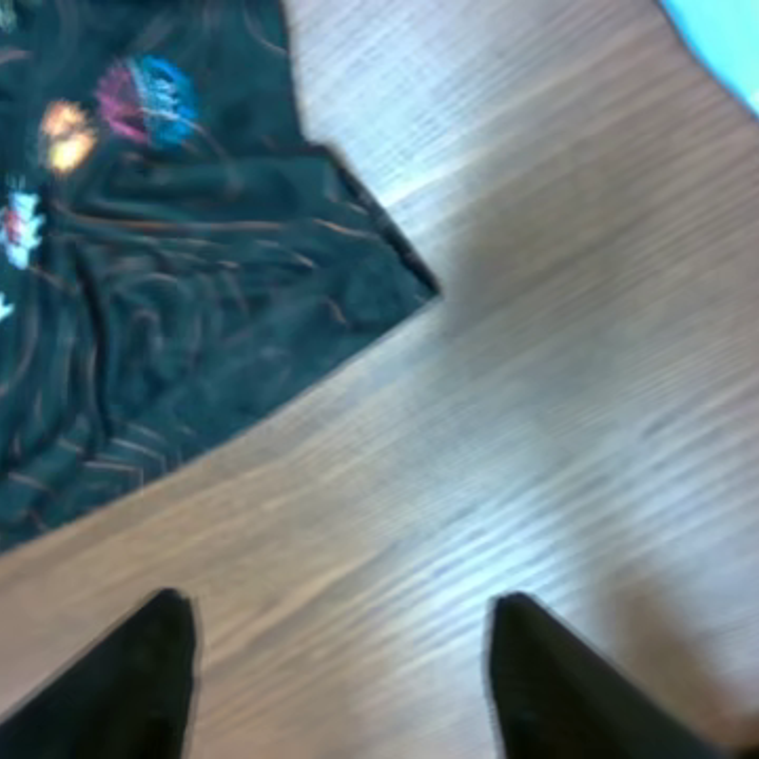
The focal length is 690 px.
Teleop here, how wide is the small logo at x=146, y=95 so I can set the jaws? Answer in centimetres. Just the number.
4.6
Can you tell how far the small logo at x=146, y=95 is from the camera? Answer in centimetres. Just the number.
31.9
